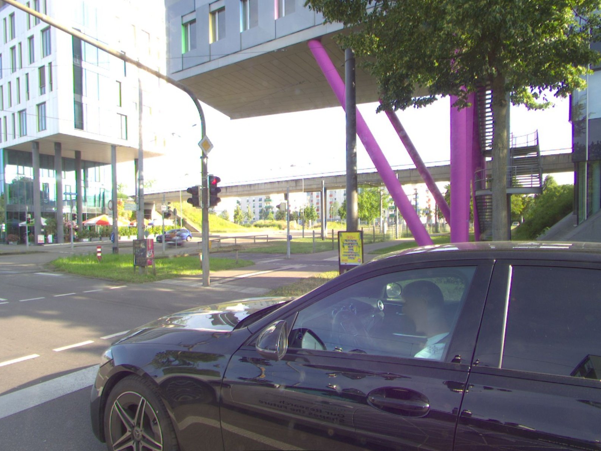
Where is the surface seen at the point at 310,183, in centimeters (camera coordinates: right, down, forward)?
(119, -500, 4600)

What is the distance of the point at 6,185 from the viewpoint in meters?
41.4

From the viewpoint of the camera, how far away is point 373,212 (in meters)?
59.9

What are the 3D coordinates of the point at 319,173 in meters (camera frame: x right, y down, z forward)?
(2.29, -6.07, 45.50)

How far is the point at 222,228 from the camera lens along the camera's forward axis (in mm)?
64834

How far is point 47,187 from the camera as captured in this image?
45166mm

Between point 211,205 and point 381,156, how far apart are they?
1233 cm

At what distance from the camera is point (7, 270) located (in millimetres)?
13270

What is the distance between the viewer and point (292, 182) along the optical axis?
155 ft

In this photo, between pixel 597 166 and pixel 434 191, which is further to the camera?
pixel 434 191

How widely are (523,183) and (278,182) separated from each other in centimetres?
3116

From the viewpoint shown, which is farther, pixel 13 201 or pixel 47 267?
pixel 13 201

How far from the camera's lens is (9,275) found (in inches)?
469

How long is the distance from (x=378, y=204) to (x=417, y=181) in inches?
826

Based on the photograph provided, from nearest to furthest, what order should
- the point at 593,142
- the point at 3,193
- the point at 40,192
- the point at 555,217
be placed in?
the point at 593,142 < the point at 555,217 < the point at 40,192 < the point at 3,193

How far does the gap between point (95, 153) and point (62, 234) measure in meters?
11.3

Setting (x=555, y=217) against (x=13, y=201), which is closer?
(x=555, y=217)

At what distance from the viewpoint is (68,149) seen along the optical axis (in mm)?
42732

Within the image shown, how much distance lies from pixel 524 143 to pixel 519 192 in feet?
31.3

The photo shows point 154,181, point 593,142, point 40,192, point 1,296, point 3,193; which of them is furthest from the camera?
point 154,181

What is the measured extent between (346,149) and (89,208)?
1973 inches

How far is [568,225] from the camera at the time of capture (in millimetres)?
21948

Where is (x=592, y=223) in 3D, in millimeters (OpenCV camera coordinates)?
(11853, -76, 15556)
